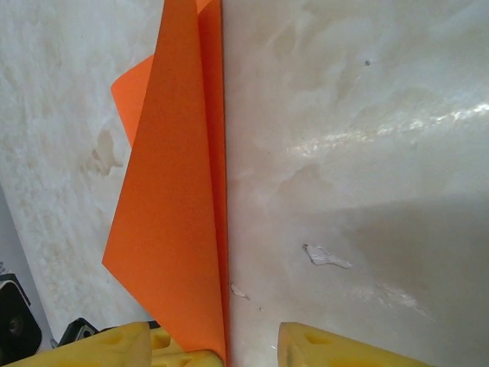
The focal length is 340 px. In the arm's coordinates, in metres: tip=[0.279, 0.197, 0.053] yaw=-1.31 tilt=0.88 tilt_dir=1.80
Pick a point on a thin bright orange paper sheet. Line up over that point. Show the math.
Thin bright orange paper sheet: pixel (167, 245)
Spot straight below the gripper: (310, 278)
Error right in the image ≈ -0.044 m
Error up in the image ≈ 0.006 m
Image right, in the arm's axes = (cos(yaw), sin(yaw)) = (cos(-1.31), sin(-1.31)) = (0.258, -0.966)
Image up, in the arm's axes = (-sin(yaw), cos(yaw)) = (0.966, 0.258)
Move = error right · image right + error up · image up = -0.044 · (0.258, -0.966) + 0.006 · (0.966, 0.258) = (-0.006, 0.044) m
Target = tip + move = (0.279, 0.197) + (-0.006, 0.044) = (0.273, 0.241) m
Distance to move = √((-0.006)² + 0.044²) = 0.044 m
Lined up already (within 0.02 m)? 0.044 ≥ 0.02, so no
